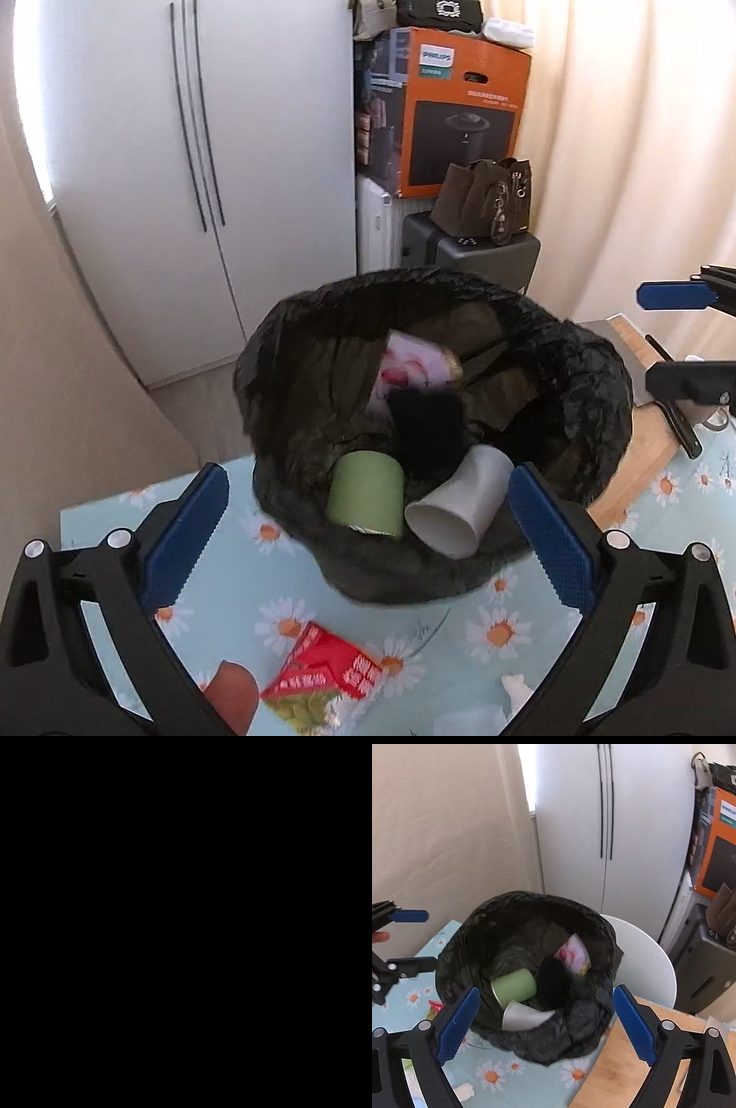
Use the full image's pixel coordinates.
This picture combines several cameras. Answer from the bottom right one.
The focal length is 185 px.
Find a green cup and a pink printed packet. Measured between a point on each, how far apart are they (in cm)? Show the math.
Green cup: at (516, 983), depth ~ 34.5 cm
Pink printed packet: at (573, 956), depth ~ 31.8 cm
Gap in the image plane ~ 11.8 cm
Depth gap = 34.5 - 31.8 = 2.7 cm
Total distance = sqrt(gap in the image plane**2 + depth gap**2) = sqrt(11.8**2 + 2.7**2) = 12.1 cm
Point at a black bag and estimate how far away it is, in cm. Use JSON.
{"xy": [455, 948], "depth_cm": 25.9}
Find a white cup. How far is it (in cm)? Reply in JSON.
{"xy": [524, 1017], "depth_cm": 25.9}
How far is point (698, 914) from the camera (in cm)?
64.0
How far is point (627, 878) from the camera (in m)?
1.070
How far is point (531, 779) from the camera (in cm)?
86.9
